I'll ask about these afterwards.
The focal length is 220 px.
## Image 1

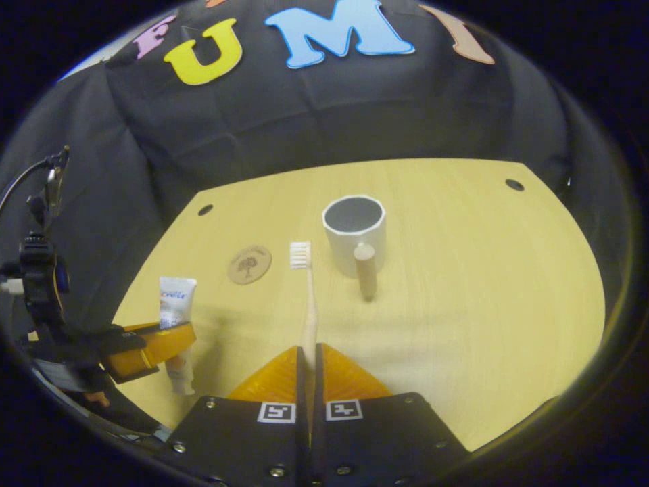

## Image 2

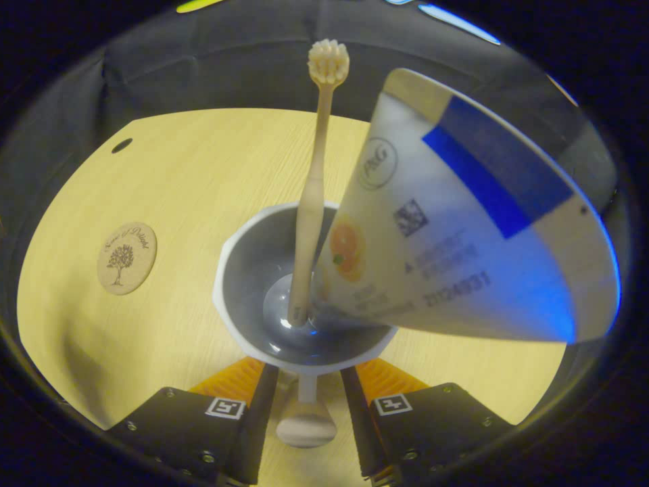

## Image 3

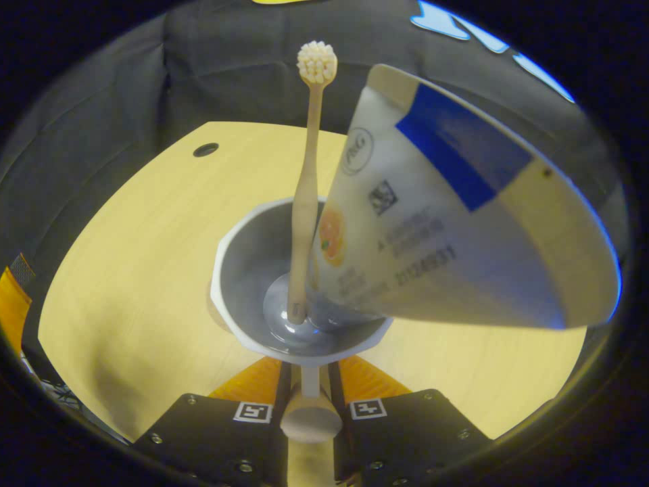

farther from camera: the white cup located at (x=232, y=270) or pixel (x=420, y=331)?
Pixel (x=420, y=331)
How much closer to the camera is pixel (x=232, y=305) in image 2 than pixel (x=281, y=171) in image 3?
22.5 cm
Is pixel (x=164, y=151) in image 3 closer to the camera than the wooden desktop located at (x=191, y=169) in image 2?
No
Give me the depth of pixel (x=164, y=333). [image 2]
13.4 cm
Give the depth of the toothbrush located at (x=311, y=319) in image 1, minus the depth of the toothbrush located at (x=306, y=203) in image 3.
5.2 cm
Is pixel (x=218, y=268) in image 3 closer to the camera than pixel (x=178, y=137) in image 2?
Yes
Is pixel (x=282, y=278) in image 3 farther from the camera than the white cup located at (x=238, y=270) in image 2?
Yes
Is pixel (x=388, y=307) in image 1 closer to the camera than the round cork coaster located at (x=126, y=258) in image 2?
No
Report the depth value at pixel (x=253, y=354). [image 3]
16.5 cm
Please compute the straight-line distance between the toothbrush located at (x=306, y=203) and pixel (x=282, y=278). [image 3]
7.9 cm
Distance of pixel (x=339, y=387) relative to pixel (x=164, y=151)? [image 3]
54.8 cm
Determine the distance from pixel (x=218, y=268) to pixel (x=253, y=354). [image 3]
13.5 cm
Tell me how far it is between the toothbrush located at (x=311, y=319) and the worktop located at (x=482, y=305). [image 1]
24.5 cm
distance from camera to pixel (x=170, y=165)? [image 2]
23.1 cm
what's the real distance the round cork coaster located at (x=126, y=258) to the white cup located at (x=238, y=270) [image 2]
17.8 cm
